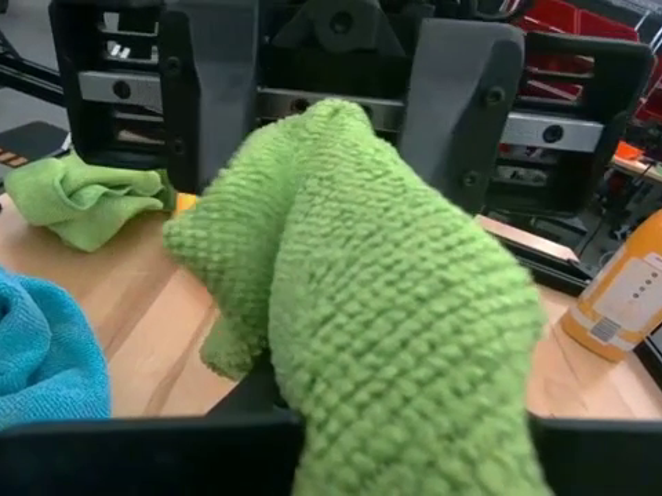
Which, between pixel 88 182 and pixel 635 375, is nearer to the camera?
pixel 88 182

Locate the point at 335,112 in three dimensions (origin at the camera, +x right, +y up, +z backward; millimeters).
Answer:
(1, 30, -98)

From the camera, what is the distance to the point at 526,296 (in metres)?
0.063

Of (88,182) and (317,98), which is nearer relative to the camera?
(317,98)

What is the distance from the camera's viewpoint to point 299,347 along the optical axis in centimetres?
6.5

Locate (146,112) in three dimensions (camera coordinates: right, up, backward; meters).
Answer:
(-0.063, 0.046, -0.147)

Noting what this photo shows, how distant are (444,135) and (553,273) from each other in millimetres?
582

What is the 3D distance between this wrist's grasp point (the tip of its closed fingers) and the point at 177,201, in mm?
364

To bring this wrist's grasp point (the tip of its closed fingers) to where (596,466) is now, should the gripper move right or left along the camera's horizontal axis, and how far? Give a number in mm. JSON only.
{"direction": "right", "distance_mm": 19}

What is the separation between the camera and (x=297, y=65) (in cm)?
13.7

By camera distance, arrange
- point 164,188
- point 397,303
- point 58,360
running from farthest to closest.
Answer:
point 164,188 → point 58,360 → point 397,303

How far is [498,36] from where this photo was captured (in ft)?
0.402

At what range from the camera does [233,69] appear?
0.424 feet

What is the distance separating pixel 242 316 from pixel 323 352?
0.036 m

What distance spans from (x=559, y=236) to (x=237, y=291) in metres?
2.226

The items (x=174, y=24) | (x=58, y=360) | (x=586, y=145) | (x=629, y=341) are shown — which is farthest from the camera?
(x=629, y=341)

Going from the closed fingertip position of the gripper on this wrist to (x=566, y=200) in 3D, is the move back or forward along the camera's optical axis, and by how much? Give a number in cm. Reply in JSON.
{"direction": "forward", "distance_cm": 4.5}

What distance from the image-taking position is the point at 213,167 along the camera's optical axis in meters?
0.137

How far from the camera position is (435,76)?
127 millimetres

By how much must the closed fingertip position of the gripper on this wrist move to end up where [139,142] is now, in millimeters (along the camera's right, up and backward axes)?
(-69, 56, -41)

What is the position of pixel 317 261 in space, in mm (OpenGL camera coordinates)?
(-2, -2, -72)

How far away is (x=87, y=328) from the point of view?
26.0 cm

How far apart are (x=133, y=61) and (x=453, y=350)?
0.457 ft

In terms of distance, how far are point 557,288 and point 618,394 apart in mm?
186

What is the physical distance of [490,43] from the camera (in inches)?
4.86

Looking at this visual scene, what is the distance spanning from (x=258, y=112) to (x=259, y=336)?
0.075 m
